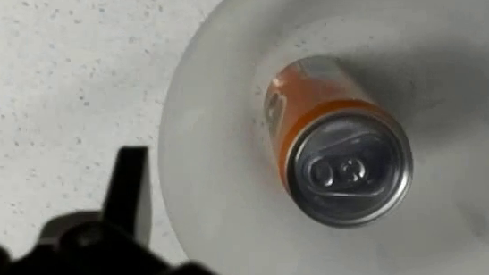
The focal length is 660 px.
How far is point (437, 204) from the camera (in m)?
0.373
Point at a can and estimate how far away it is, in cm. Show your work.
Position in the image: (342, 152)
Opposite edges: (286, 188), (374, 102)
Size in the image = sqrt((374 - 286)**2 + (188 - 102)**2) = 123 px
True size ~ 4.8 cm
Distance = focal length * true size / size in the image = 660 * 4.8 / 123 = 25.8 cm
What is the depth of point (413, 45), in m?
0.357
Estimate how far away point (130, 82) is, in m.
0.372
